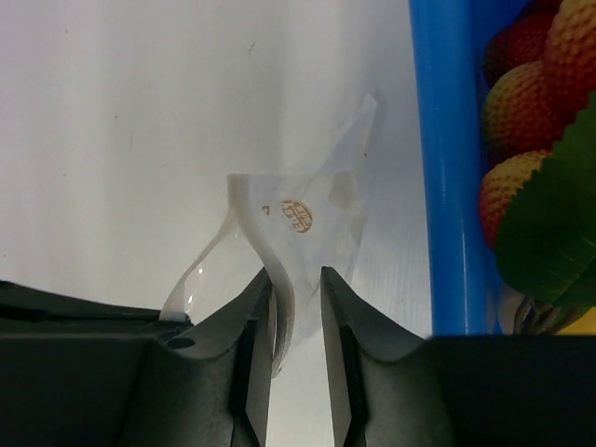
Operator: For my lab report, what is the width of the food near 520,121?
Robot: Approximately 2.1 centimeters
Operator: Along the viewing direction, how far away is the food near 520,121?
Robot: Approximately 10.9 centimeters
